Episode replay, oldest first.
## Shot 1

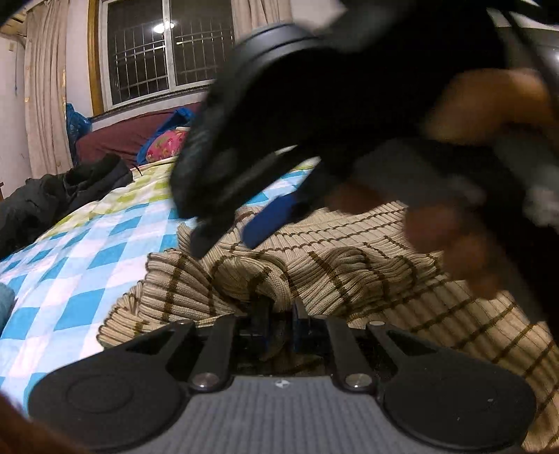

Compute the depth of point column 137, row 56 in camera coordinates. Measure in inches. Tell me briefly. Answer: About 65.9 in.
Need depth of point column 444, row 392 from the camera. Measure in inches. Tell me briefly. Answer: Somewhere near 1.9 in.
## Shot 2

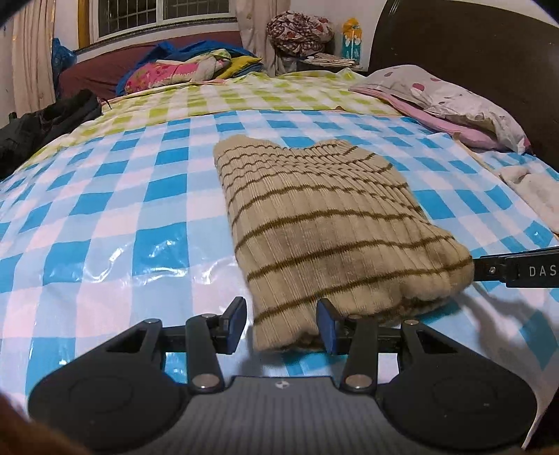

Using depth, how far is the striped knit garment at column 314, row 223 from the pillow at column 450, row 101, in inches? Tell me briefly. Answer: Estimated: 30.8 in.
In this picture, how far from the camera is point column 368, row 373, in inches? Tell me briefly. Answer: It's roughly 2.5 in from the lens.
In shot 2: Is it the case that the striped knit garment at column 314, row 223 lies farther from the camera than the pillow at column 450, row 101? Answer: No.
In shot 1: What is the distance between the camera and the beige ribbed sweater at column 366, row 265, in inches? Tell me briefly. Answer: 7.6 in.
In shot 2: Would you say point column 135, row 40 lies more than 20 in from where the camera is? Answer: Yes.
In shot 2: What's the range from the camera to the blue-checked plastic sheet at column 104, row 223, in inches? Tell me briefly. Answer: About 9.7 in.
